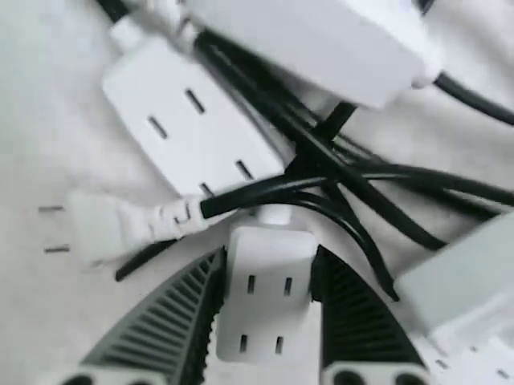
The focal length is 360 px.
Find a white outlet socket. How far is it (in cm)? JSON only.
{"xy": [265, 320], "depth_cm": 12.3}
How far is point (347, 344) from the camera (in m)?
0.09
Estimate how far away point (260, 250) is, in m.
0.12
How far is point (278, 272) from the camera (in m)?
0.12
